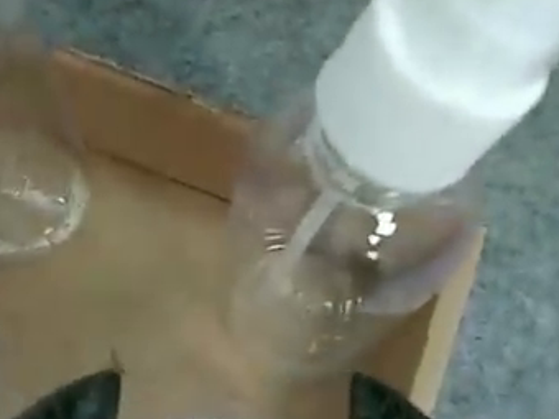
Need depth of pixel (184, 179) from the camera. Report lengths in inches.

8.1 inches

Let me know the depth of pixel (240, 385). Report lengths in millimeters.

191 millimeters

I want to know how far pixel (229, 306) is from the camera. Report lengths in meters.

0.191 meters

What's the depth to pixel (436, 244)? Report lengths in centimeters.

12.1 centimeters

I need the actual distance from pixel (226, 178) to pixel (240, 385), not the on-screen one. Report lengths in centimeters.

5.5 centimeters

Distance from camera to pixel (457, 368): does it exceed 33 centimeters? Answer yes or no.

no

